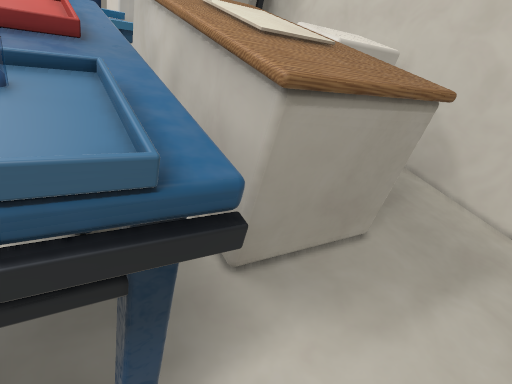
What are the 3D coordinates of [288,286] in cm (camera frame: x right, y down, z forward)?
(14.0, 40.6, 140.2)

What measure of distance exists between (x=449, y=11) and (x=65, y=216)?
119.41 inches

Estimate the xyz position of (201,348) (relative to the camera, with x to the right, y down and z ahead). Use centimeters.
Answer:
(-18.1, 51.9, 108.3)

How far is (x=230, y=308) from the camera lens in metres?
1.238

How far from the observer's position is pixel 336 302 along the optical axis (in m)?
1.395

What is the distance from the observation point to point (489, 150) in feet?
7.614

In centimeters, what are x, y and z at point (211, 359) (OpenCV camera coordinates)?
(-14.5, 54.4, 106.1)

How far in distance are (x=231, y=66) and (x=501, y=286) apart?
183.2 cm

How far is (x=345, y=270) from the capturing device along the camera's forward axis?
5.172 feet

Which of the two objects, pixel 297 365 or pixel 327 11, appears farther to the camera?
pixel 327 11

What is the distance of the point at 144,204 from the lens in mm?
308

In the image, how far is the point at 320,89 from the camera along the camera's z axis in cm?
100.1

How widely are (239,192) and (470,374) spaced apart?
1.424m

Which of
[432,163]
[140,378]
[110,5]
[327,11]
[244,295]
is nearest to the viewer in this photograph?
[140,378]

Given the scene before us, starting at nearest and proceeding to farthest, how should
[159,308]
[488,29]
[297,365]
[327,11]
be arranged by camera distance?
1. [159,308]
2. [297,365]
3. [488,29]
4. [327,11]

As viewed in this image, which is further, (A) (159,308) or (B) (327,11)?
(B) (327,11)

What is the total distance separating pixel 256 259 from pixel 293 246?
7.96 inches

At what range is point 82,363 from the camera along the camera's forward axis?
0.957 meters

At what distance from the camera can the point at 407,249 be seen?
1853mm

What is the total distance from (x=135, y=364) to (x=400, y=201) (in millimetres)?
2169

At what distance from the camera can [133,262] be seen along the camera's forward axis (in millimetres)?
317

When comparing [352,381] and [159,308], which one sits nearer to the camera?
[159,308]

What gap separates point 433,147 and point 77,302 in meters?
2.835
